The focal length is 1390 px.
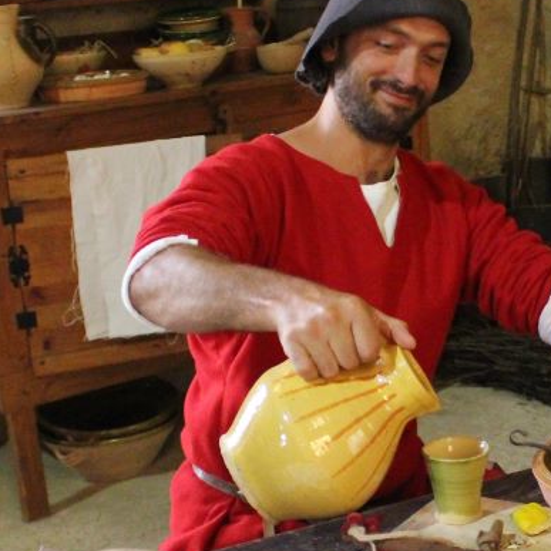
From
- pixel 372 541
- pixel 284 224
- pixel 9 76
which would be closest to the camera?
pixel 372 541

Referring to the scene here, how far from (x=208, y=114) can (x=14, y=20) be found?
0.61 m

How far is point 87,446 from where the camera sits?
4.12 meters

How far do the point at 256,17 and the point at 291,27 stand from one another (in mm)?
140

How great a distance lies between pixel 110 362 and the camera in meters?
4.03

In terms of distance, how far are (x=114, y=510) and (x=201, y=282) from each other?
2.18 meters

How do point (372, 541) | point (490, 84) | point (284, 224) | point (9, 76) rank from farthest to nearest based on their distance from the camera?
point (490, 84) → point (9, 76) → point (284, 224) → point (372, 541)

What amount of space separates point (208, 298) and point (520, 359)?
9.68 feet

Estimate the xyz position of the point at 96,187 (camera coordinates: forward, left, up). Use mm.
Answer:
(3875, 490, 240)

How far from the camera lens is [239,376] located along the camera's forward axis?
83.7 inches

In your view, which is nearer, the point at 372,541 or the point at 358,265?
the point at 372,541

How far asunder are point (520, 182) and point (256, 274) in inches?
142

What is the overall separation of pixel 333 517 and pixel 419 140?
2.78 meters

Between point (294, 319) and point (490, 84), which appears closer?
point (294, 319)

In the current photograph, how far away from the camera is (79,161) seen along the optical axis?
12.6ft

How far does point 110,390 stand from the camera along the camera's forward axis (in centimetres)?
457

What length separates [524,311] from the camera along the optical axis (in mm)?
2339

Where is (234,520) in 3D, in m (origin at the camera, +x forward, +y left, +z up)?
(2.10, 0.06, -0.37)

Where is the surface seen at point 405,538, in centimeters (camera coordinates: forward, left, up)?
(166, -16, -32)

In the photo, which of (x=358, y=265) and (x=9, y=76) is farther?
(x=9, y=76)

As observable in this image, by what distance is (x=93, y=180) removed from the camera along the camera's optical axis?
3.87m

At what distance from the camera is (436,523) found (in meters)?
1.74
